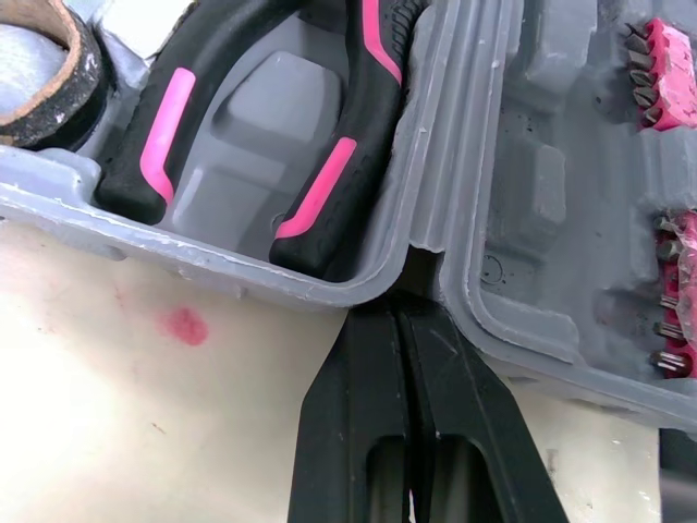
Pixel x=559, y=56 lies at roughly 12.3 cm from the camera.
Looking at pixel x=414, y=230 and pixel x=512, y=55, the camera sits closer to pixel x=414, y=230.
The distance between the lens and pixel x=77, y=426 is 8.4 cm.
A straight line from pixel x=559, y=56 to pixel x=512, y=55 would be 2.4 cm long.
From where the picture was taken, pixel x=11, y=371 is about 8.4 cm away.
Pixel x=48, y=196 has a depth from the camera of 6.9 cm.
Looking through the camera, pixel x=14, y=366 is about 8.5 cm away.
